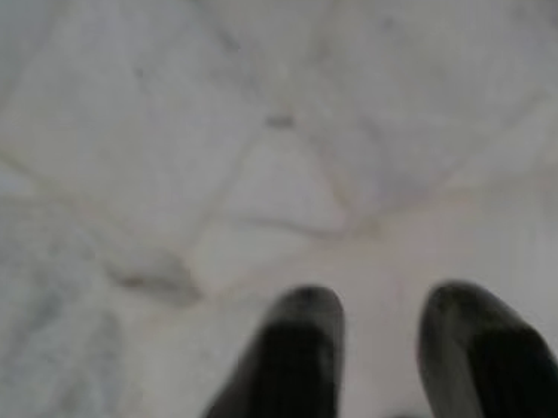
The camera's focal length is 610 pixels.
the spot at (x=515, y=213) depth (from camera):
26.6 in.
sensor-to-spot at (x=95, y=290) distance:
29.6 in.
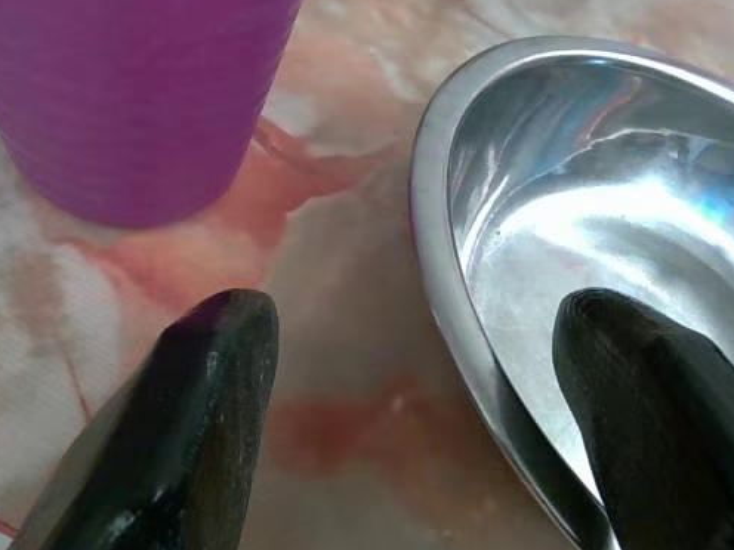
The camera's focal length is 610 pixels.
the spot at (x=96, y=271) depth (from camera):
5.5 in.
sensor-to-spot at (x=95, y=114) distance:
4.2 in.
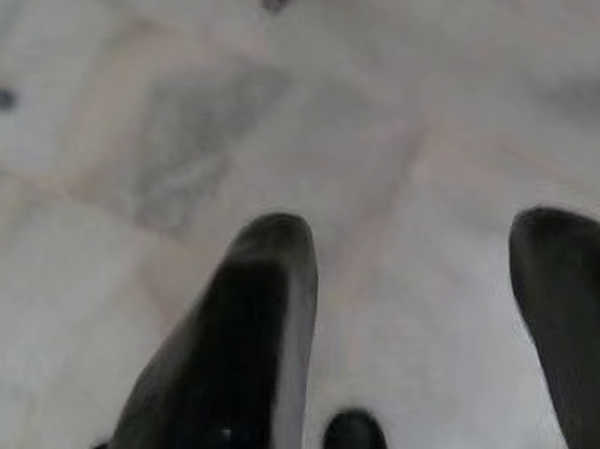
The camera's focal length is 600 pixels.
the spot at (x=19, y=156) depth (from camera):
32.2 in.
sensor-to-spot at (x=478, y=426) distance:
24.1 in.
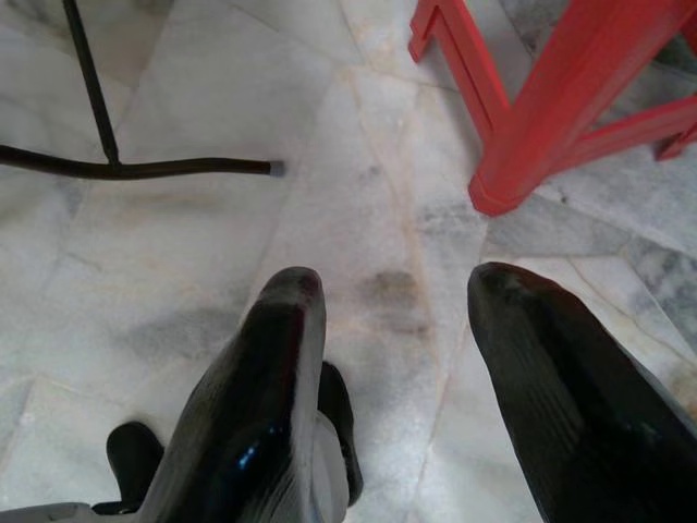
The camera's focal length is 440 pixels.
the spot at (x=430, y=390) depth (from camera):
25.1 in.
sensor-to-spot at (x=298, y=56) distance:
29.6 in.
